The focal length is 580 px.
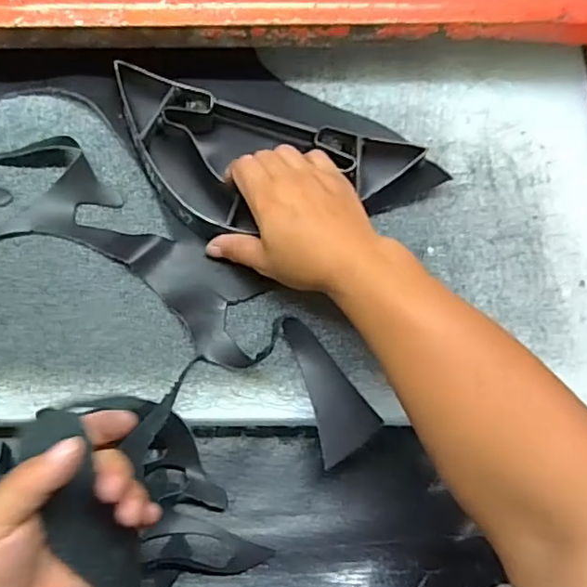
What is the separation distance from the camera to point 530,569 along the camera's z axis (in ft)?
1.028

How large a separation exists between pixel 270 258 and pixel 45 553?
0.825ft

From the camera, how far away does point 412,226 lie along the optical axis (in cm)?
53.2

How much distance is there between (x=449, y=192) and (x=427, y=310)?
0.667 feet

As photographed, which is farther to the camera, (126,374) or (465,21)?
(465,21)

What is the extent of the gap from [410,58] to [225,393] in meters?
0.366

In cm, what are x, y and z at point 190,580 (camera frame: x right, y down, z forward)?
(-8.0, 21.9, 40.6)

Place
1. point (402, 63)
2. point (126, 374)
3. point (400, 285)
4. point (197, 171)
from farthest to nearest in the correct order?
point (402, 63)
point (197, 171)
point (126, 374)
point (400, 285)

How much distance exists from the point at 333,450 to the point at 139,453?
15.0 cm

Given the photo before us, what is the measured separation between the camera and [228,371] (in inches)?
17.86

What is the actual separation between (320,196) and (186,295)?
0.429ft

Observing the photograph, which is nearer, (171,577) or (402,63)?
(171,577)

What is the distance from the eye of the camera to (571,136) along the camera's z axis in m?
0.589

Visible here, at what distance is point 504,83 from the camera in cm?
60.1

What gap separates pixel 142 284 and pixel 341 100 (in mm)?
253

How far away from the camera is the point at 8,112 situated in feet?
1.648

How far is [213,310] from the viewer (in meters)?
0.465

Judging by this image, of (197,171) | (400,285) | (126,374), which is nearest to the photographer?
(400,285)

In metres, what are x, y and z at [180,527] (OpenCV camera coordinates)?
(-0.092, 0.185, 0.426)

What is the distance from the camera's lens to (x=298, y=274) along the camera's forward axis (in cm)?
42.8

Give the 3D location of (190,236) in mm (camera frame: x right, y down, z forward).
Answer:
(-92, -45, 486)

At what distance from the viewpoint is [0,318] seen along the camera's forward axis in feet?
1.426

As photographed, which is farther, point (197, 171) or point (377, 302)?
point (197, 171)
